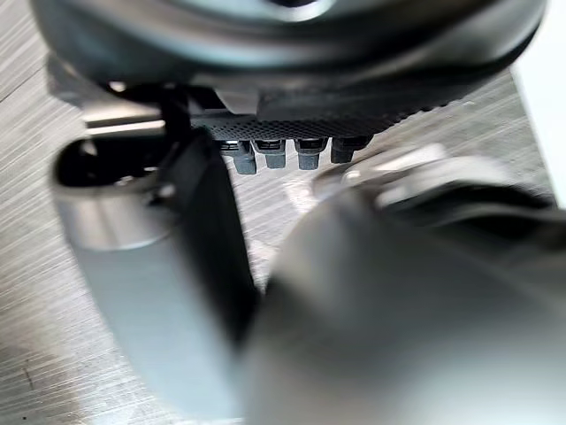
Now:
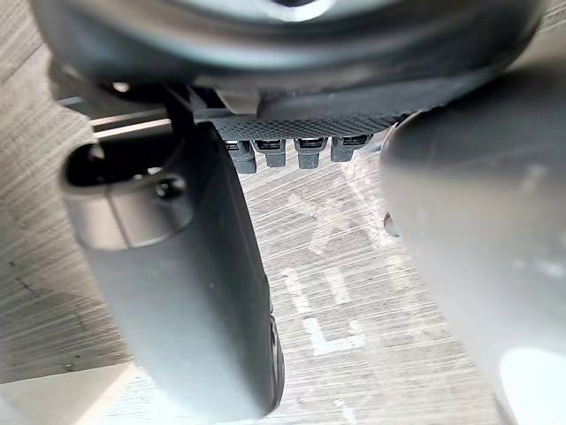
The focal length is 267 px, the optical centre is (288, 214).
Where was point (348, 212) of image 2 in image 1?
hidden
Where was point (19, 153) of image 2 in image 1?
out of view
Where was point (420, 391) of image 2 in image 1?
out of view
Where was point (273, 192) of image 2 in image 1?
hidden
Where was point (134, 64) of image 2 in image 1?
on the gripper
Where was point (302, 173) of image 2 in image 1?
[250, 225]
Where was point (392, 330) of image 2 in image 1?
hidden
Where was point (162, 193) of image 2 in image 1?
on the gripper
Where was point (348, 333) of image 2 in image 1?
hidden
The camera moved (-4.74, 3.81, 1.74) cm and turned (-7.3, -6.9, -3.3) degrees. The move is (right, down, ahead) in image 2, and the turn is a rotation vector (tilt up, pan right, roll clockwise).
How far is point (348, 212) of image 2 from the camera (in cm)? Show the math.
Same point in image 1: hidden, so can't triangulate
Depth by eye ≈ 65.0 cm
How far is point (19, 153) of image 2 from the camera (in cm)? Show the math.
Same point in image 1: out of view, so can't triangulate
Depth by eye ≈ 83.8 cm
